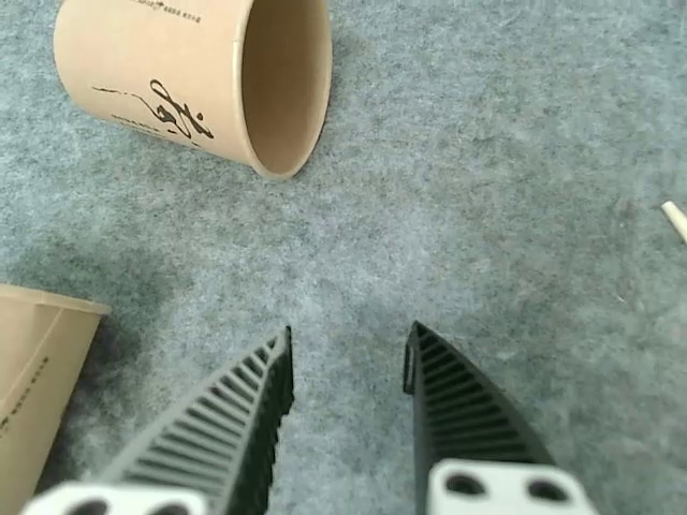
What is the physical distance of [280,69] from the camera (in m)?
0.206

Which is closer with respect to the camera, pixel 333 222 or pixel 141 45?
pixel 141 45

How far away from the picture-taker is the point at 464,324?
0.175 m

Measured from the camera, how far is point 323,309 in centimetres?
18.1

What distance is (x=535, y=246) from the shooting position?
18.3cm

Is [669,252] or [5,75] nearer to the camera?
[669,252]

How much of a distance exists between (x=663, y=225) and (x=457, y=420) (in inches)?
5.59

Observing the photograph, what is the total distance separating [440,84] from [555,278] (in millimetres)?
96

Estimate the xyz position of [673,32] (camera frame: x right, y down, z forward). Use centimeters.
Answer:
(14.4, -9.8, 20.9)

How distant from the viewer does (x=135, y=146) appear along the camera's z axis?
0.212 m

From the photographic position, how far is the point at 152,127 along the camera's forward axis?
0.585 ft

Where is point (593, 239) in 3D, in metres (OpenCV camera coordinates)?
(0.093, -0.007, 0.182)

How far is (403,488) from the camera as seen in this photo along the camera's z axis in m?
0.159

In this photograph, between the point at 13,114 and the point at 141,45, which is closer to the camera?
the point at 141,45

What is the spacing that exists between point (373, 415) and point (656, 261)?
0.383ft

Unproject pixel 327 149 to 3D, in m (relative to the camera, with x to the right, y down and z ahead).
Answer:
(-0.006, -0.046, 0.204)

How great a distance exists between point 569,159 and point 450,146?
0.153 ft

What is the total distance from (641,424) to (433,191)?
0.353 ft

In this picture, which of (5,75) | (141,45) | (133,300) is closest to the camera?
(141,45)

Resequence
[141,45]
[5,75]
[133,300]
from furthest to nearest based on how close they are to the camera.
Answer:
[5,75] → [133,300] → [141,45]

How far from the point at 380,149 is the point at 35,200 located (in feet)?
0.484

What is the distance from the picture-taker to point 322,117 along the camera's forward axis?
0.671 feet

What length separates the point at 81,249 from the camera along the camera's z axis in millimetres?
197
